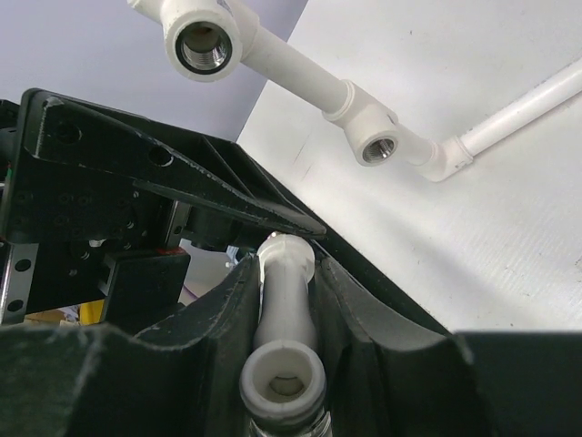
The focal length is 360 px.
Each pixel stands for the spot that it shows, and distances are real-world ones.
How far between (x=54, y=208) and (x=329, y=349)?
0.13m

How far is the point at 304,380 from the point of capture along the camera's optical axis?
94 millimetres

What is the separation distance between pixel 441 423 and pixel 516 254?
332 millimetres

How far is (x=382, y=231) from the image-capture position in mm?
421

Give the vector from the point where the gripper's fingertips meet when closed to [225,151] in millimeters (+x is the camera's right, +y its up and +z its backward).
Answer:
(-36, 58, -50)

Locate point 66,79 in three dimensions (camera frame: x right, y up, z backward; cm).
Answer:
(-38.5, 24.5, -60.0)

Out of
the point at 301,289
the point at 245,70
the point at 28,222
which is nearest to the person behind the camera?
the point at 301,289

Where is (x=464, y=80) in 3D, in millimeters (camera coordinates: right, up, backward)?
(189, 157, -386)

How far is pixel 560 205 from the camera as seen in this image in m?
0.29

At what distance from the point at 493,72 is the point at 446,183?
0.404 feet

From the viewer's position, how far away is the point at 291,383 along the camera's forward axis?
0.303 feet

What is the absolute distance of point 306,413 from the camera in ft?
0.28

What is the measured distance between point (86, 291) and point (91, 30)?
0.57m

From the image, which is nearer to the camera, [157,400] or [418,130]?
[157,400]

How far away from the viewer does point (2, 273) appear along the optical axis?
154mm

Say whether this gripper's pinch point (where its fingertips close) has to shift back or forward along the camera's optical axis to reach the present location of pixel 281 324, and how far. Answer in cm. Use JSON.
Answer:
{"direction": "back", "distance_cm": 4.2}

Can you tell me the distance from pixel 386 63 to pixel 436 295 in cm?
31.6

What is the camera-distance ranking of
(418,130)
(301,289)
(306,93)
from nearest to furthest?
(301,289) → (306,93) → (418,130)

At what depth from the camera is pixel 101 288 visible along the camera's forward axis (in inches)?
7.54

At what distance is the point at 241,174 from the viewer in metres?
0.19

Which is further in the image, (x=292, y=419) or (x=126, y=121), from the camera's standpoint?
(x=126, y=121)

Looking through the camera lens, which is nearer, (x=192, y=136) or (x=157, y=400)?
(x=157, y=400)

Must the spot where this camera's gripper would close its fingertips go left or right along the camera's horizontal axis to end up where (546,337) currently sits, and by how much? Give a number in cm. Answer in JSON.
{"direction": "right", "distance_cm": 2.6}

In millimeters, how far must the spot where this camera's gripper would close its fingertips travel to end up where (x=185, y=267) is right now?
98

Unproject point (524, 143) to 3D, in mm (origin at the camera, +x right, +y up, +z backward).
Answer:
(216, 74, -327)

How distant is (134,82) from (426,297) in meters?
0.62

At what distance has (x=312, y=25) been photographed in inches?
24.92
